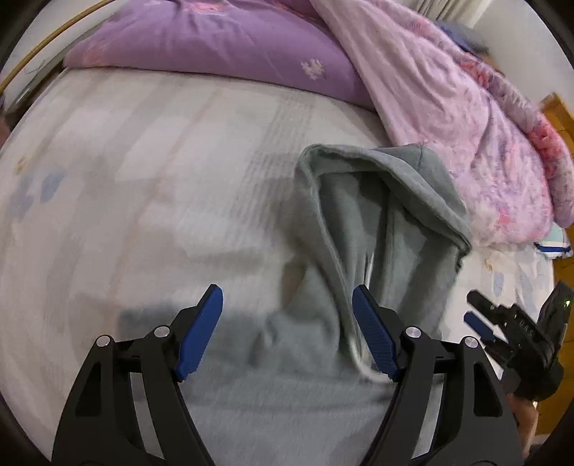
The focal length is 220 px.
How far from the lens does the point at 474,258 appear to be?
27.8cm

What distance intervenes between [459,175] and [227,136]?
35.8 centimetres

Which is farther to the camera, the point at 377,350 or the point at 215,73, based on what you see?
the point at 215,73

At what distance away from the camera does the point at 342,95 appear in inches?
12.09

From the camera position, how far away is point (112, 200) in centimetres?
19.7

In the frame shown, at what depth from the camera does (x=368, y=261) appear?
0.218 meters

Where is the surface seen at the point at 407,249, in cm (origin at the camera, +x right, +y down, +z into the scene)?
(14.1, 2.0, 23.1)

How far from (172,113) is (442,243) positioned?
1.293ft

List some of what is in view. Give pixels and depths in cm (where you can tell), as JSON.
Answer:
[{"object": "purple pillow", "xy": [215, 39]}, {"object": "bed", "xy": [144, 179], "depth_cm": 21.2}]

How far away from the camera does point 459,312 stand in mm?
242

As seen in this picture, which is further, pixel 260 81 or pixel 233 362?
pixel 260 81

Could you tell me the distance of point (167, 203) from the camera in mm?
210

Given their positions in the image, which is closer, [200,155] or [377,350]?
[377,350]

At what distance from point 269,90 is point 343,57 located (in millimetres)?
137

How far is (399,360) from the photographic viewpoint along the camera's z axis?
62mm

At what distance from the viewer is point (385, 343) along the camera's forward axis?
7.2 cm

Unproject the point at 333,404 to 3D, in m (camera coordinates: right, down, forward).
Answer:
(0.047, 0.176, 0.171)

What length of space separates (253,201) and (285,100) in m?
0.181
